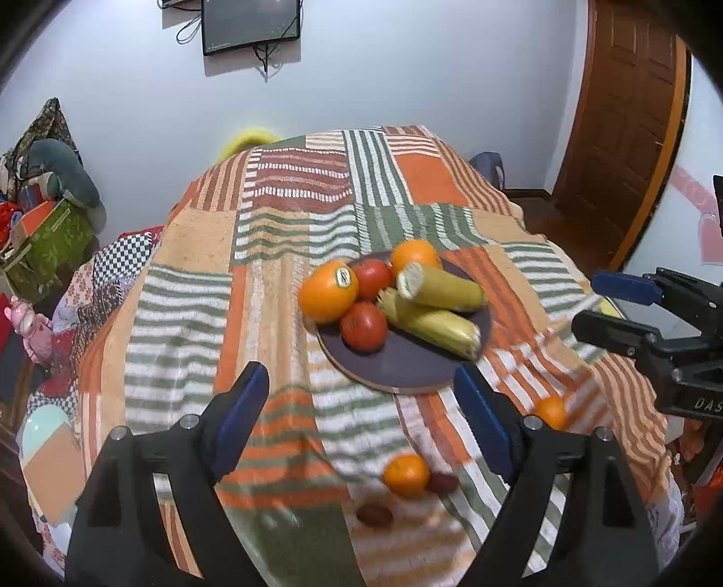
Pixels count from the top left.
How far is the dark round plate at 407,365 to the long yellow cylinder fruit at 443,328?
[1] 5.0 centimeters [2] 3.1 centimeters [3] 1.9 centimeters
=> [1]
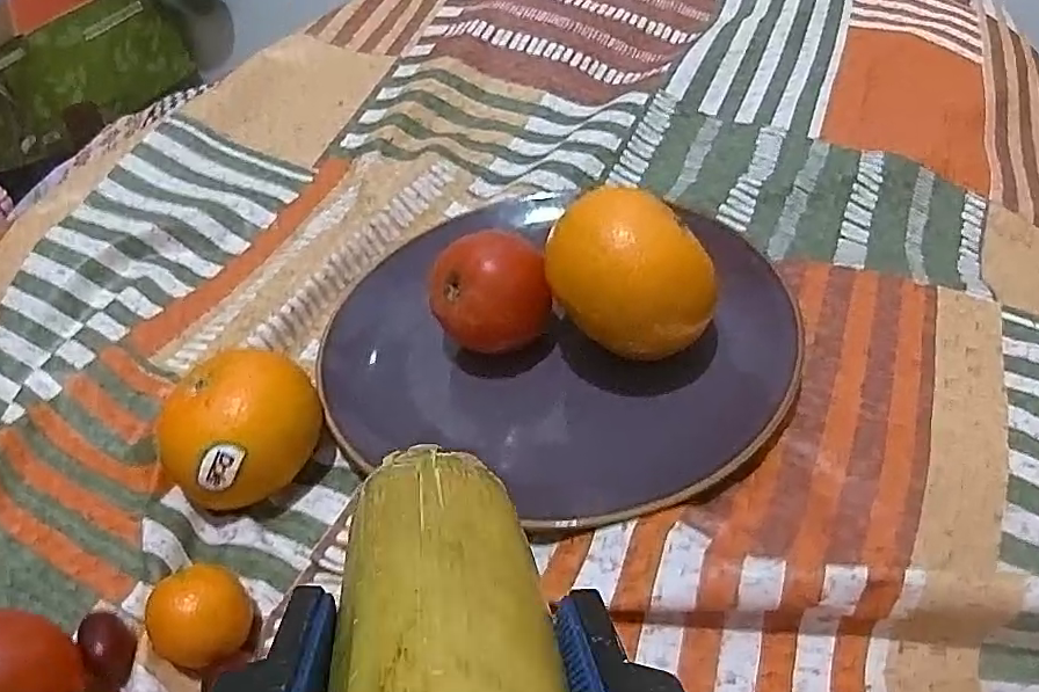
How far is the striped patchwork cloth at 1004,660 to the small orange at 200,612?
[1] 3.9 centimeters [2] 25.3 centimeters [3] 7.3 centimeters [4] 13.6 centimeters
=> [2]
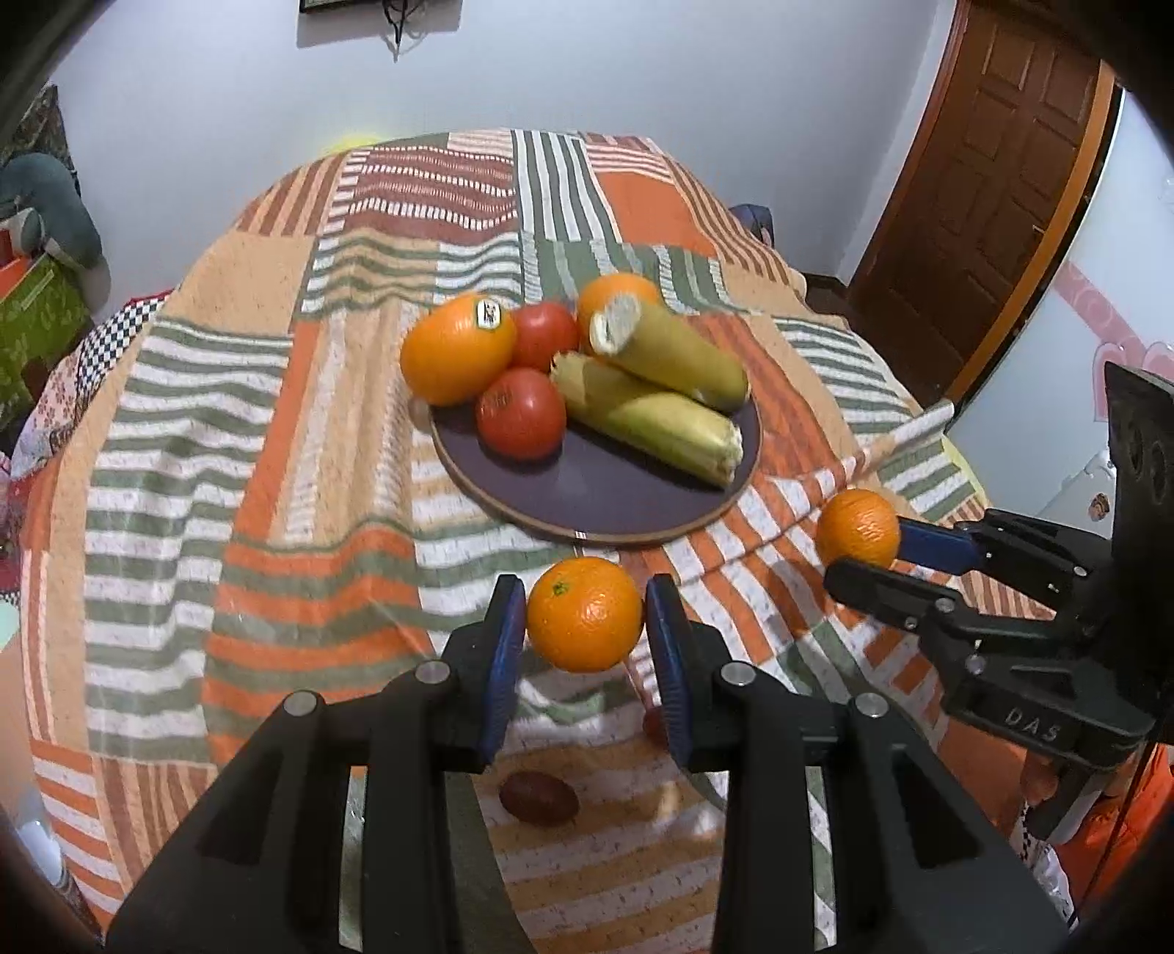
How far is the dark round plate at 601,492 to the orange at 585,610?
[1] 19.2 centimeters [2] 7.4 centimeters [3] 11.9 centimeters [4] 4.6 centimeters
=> [3]
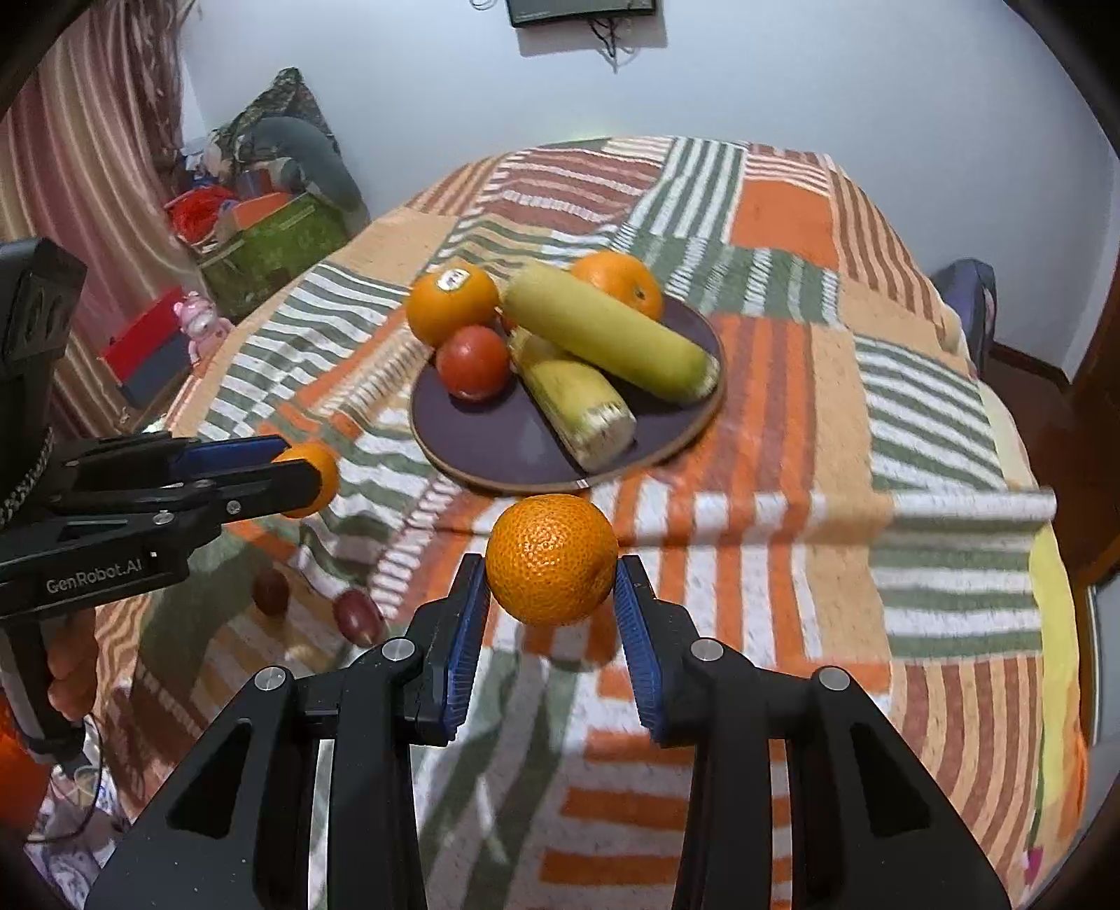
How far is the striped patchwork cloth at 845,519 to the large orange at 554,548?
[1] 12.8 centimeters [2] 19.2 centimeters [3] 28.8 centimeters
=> [1]
